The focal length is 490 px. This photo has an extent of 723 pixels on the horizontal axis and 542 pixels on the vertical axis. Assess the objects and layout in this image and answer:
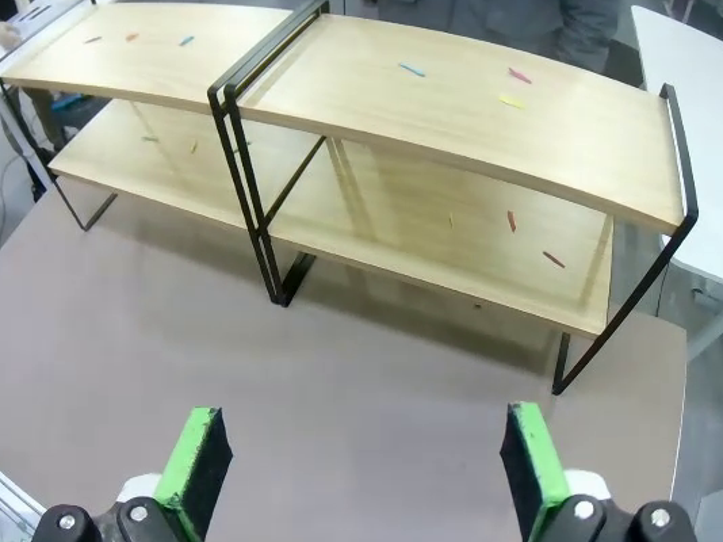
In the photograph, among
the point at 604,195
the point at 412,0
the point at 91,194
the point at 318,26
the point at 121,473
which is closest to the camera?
the point at 604,195

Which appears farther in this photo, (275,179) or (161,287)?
(161,287)

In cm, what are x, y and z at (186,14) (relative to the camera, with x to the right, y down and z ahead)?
(-22.0, -32.6, 53.4)

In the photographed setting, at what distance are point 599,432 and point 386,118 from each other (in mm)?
476

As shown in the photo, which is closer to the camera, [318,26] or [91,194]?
[318,26]

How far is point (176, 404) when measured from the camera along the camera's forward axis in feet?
1.983

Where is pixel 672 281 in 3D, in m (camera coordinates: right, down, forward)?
(1.101, 0.029, 1.497)

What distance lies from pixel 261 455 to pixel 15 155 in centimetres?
260.5

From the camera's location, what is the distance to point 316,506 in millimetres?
532

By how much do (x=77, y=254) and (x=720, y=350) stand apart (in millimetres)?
1908

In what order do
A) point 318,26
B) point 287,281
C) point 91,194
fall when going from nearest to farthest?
point 318,26, point 287,281, point 91,194

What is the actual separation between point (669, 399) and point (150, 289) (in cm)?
78.4

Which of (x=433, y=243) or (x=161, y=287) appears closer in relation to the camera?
(x=433, y=243)

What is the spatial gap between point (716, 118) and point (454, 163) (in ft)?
3.433

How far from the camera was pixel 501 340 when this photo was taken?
646 millimetres

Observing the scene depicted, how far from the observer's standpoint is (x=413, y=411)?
1.951 ft

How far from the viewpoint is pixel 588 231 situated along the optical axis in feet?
1.798

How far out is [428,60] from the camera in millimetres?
444

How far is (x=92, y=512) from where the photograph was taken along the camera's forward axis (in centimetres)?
51.6

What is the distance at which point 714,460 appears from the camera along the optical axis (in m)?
1.188

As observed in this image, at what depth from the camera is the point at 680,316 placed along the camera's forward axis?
4.647ft

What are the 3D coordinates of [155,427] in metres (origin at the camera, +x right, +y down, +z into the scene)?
(-0.273, 0.206, 0.587)

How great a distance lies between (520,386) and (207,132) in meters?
0.561
